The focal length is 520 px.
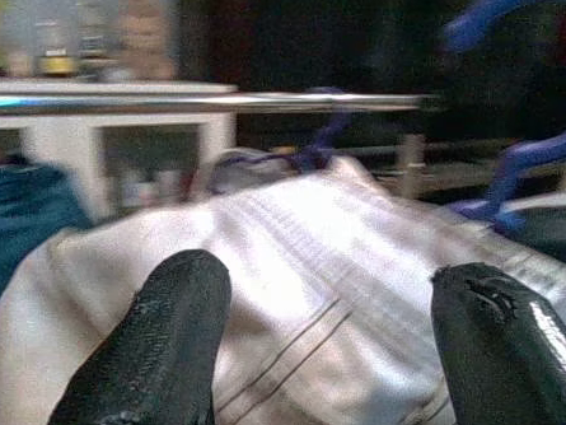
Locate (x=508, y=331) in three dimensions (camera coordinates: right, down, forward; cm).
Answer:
(3.2, 1.7, 7.2)

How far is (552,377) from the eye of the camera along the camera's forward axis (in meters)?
0.06

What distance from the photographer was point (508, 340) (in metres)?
0.07

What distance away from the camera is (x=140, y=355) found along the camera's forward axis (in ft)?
0.22

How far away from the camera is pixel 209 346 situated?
85 millimetres

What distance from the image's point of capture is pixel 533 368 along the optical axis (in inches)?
2.56

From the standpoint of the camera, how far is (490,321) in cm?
7.6

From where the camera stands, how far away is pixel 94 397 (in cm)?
6.1

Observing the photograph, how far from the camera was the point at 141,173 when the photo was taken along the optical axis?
92.5cm

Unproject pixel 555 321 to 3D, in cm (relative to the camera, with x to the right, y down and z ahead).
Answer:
(3.9, 1.6, 7.3)

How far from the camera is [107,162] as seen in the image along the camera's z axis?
2.950 ft

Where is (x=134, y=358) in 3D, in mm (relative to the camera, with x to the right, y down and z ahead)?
(-19, 19, 66)
